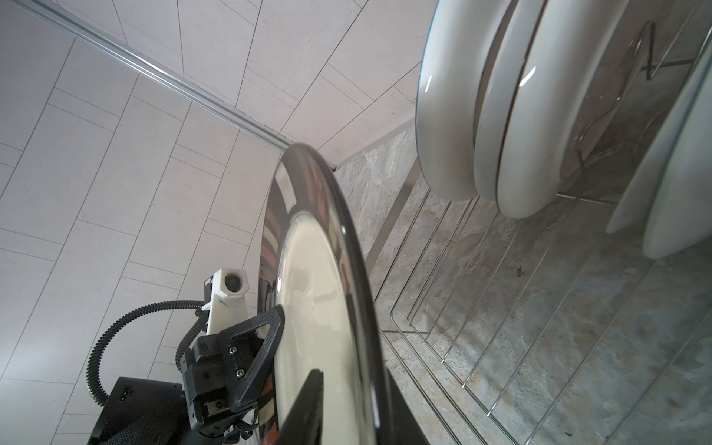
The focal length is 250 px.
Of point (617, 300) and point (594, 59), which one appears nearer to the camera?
point (594, 59)

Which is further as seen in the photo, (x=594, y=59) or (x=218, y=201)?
(x=218, y=201)

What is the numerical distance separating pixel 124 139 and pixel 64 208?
196 mm

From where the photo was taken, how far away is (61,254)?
1.868ft

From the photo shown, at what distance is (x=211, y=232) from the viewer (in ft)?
2.329

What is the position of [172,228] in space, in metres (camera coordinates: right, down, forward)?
(-0.453, -0.030, 0.667)

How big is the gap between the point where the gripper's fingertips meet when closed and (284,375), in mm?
135

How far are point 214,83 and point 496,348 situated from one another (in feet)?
2.568

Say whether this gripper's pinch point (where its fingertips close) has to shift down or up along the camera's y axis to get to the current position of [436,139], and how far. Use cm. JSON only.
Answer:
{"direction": "up", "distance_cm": 11.9}

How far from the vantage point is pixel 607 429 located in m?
0.180

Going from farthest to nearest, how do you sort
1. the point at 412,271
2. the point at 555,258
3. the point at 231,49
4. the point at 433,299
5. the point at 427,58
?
the point at 231,49 → the point at 412,271 → the point at 433,299 → the point at 555,258 → the point at 427,58

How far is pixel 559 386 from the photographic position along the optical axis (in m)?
0.209

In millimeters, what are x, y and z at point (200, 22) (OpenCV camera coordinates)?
(-272, -391, 479)

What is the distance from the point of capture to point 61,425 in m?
0.558

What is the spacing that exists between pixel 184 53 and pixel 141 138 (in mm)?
228

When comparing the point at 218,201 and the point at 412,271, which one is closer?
the point at 412,271

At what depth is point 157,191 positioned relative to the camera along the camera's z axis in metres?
0.652

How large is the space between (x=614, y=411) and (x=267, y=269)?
0.285 meters

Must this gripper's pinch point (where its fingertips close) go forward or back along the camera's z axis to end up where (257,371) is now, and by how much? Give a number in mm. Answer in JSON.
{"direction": "forward", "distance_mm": 119}

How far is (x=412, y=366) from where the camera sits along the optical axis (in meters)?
0.334

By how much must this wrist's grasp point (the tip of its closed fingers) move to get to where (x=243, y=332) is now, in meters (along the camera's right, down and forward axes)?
(-0.091, 0.030, 0.138)

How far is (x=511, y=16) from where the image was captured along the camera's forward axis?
138 mm

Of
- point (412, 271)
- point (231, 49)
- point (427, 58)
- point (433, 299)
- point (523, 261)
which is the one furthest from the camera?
point (231, 49)

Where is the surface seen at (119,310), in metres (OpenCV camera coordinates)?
(-0.545, 0.161, 0.612)

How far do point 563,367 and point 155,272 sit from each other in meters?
0.799

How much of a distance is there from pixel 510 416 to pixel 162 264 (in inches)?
30.02

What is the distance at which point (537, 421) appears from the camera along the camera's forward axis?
213 millimetres
